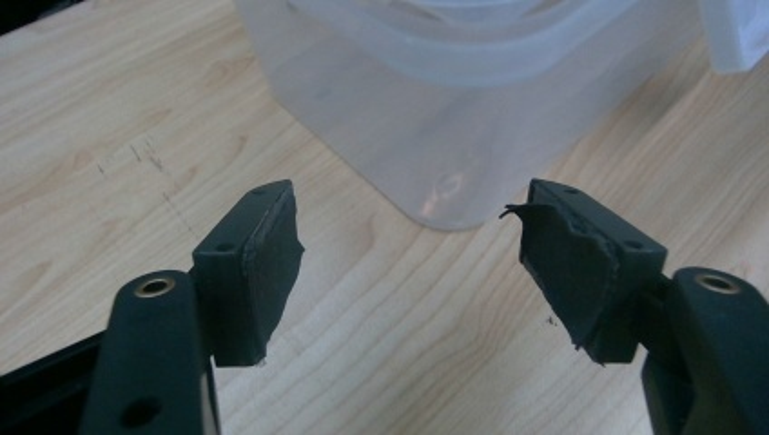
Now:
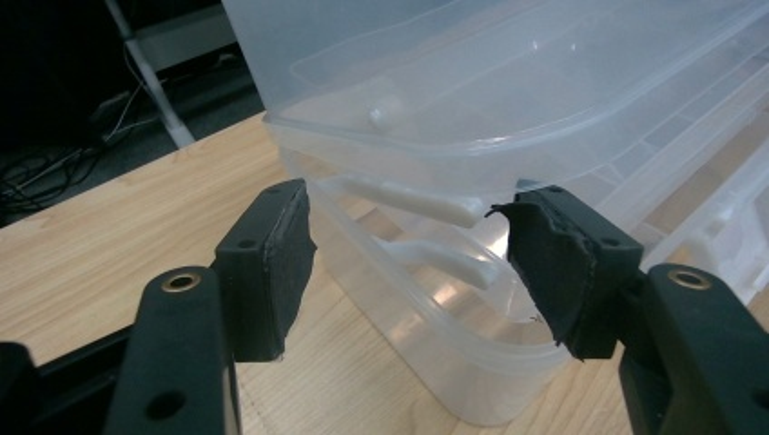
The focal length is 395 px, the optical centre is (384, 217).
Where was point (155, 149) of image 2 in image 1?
hidden
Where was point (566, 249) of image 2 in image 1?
on the gripper
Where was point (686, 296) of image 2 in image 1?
on the gripper
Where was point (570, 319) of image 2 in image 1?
on the gripper
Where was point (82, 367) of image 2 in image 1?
on the gripper
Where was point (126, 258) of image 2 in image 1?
[40, 104]
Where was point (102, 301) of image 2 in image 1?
[14, 147]
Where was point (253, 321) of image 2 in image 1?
on the gripper
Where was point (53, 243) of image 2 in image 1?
out of view
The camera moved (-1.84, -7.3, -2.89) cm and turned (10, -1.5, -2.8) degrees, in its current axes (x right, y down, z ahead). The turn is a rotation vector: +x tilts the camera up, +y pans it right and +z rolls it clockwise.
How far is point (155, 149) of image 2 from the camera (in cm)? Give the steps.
In image 1: hidden, so can't triangulate
Estimated depth ≈ 148.7 cm
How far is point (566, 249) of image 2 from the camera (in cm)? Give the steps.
In image 1: it moves with the camera, so can't triangulate
Estimated depth ≈ 8.3 cm
